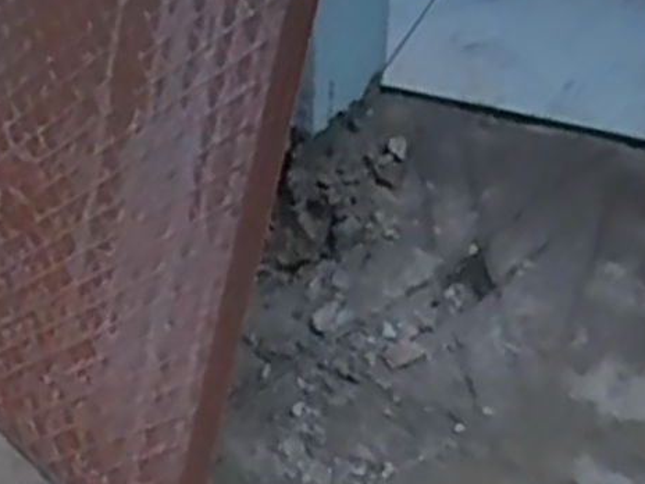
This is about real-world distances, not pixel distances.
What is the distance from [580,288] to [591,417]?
4.78 inches

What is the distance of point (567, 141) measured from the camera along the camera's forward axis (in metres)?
1.137

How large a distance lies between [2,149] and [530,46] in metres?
0.623

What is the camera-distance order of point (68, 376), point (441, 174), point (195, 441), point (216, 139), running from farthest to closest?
point (441, 174)
point (68, 376)
point (195, 441)
point (216, 139)

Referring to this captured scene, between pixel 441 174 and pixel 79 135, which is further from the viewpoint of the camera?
pixel 441 174

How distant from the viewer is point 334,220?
102.0 centimetres

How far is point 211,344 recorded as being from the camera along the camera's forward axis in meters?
0.812

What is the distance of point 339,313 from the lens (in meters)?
1.028

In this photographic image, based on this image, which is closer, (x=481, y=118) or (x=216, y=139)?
(x=216, y=139)

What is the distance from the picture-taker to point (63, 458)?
96.7 centimetres

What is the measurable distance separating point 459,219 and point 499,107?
157 mm

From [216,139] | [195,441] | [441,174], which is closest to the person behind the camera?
[216,139]

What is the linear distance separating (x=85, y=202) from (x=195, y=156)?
0.140 metres

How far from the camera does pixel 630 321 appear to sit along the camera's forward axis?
3.287 ft

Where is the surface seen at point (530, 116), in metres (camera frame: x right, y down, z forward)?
(0.222, -0.134, 1.164)

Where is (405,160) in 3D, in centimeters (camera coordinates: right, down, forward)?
(8.4, -8.2, 111.1)

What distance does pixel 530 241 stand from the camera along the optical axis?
3.500 ft

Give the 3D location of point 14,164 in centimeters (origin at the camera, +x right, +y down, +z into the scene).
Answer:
(-26.0, -6.6, 93.6)

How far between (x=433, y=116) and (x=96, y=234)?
1.403 ft

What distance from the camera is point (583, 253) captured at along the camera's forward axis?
104.3 cm

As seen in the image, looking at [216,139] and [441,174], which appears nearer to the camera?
[216,139]

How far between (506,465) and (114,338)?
34.7 centimetres

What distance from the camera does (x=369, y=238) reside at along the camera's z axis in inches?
41.88
